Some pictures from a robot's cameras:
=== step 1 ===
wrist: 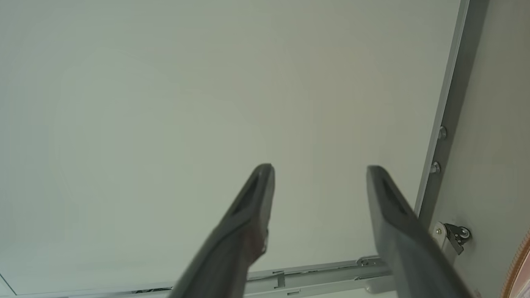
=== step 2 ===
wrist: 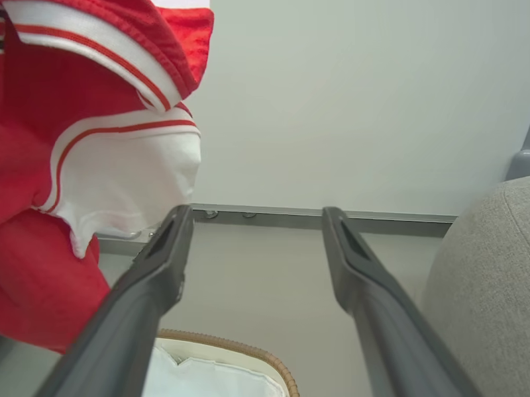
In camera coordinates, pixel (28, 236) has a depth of 6.8 in.
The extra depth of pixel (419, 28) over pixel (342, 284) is 16.3 in.
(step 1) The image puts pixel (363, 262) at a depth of 34.8 in.
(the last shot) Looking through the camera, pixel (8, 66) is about 5.7 in away.
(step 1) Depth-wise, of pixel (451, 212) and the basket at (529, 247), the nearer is the basket at (529, 247).
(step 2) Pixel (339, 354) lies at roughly 21.7 in from the camera.
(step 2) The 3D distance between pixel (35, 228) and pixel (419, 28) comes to 22.5 in.
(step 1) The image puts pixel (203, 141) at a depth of 27.2 in.
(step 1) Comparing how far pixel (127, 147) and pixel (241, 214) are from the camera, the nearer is pixel (241, 214).
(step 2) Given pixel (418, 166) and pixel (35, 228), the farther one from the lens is pixel (418, 166).
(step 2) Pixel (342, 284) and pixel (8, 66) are 7.1 in apart.
